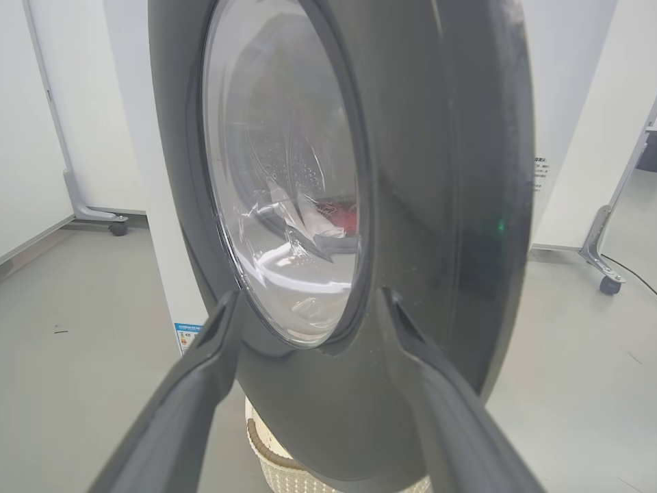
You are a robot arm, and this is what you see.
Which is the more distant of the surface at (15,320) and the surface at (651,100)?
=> the surface at (651,100)
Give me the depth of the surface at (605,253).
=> 109.3 cm
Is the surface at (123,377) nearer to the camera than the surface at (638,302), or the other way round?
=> the surface at (123,377)
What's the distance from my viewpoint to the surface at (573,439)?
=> 53.7 cm
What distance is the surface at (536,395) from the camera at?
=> 60.3 cm
